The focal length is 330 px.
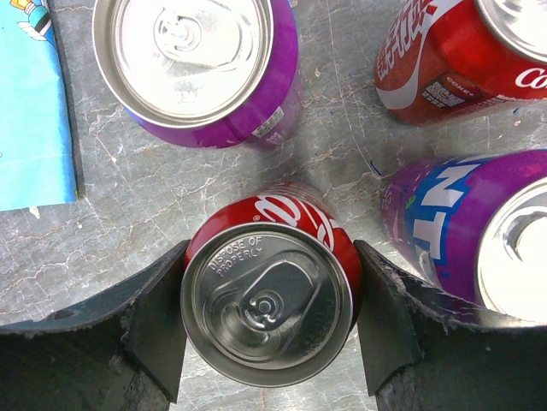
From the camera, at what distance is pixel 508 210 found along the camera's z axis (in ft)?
0.304

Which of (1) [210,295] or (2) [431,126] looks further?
(2) [431,126]

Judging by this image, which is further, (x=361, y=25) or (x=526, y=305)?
(x=361, y=25)

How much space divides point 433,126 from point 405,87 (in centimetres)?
6.2

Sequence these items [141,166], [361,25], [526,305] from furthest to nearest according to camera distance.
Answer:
[141,166], [361,25], [526,305]

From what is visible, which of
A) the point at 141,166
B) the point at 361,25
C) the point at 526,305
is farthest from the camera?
the point at 141,166

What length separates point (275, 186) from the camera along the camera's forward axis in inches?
6.86

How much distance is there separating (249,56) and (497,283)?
98mm

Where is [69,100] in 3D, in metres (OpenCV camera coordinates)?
(-0.137, -0.068, 0.217)

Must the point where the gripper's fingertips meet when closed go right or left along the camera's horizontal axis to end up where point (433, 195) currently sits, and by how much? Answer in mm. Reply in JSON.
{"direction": "right", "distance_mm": 60}

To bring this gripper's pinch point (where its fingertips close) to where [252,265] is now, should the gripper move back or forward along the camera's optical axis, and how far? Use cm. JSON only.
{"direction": "back", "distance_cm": 4.8}

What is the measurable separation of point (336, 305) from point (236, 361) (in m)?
0.036

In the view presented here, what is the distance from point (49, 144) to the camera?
8.31 inches

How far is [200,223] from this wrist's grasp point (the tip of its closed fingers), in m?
0.086

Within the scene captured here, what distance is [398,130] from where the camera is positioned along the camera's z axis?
0.200 metres

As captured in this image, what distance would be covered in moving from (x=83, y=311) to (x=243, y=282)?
0.043 metres

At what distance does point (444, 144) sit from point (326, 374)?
16.7 centimetres

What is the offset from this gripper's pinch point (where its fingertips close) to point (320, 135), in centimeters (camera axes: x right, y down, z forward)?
(2.8, -6.2, 5.6)

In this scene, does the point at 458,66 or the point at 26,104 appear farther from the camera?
the point at 26,104

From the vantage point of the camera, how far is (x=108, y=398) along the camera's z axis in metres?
0.073

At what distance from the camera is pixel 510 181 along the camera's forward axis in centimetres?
9.5

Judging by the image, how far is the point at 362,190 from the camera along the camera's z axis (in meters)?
0.207

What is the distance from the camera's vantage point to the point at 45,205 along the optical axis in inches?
9.00

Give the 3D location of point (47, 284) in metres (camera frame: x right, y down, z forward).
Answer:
(-0.166, 0.057, 0.236)

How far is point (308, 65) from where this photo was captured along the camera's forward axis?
0.657 feet

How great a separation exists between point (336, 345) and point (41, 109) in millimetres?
225

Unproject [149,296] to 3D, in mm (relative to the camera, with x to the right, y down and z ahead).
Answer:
(-36, 26, 94)
